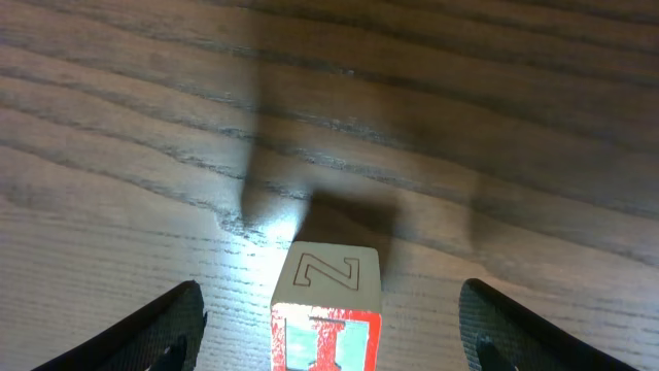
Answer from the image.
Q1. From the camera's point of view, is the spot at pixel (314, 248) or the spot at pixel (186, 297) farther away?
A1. the spot at pixel (314, 248)

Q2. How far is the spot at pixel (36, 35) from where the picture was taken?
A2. 0.097 meters

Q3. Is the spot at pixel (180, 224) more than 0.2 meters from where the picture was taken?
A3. nope

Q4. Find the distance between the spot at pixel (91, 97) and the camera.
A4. 0.103 meters

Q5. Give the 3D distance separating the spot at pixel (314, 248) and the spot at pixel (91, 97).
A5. 0.085 meters

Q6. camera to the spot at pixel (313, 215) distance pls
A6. 0.111 meters

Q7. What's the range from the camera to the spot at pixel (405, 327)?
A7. 0.126 meters

